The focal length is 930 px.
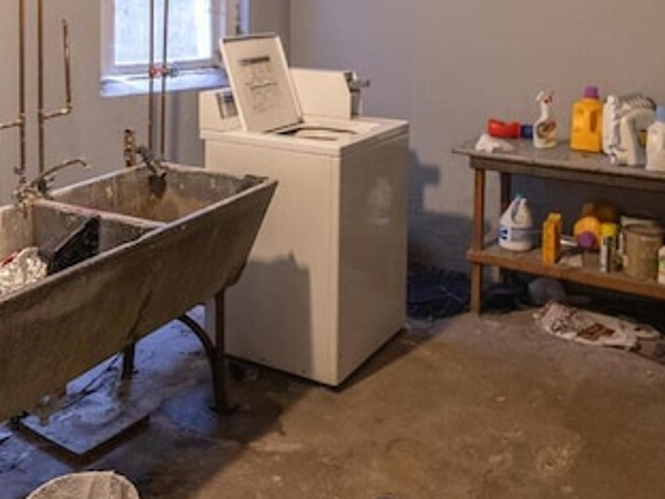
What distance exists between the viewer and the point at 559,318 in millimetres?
4084

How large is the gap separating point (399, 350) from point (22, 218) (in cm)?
168

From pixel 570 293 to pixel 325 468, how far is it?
76.0 inches

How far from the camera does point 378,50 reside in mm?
4832

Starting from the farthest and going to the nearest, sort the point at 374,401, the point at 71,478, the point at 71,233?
the point at 374,401, the point at 71,233, the point at 71,478

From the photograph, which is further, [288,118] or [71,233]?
[288,118]

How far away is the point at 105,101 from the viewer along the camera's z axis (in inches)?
165

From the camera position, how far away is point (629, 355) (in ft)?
12.5

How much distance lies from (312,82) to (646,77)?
1.52m

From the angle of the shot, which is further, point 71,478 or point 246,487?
point 246,487

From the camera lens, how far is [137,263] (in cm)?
231

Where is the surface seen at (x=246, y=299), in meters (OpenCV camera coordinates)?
(-0.32, 0.19, 3.51)

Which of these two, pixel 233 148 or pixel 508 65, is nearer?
pixel 233 148

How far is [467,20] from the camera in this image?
455 centimetres

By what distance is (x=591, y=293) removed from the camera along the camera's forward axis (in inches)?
171

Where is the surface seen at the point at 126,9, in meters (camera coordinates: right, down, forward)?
(-0.96, -1.12, 4.32)

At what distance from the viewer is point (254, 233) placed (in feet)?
9.89

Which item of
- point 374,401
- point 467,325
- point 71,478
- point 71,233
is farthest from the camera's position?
point 467,325

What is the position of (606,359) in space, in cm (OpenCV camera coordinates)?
(110, 44, 376)

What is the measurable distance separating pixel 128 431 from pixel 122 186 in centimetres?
81

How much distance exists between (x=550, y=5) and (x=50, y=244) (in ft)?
8.87

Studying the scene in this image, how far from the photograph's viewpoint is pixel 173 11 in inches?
180

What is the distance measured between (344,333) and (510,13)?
76.3 inches
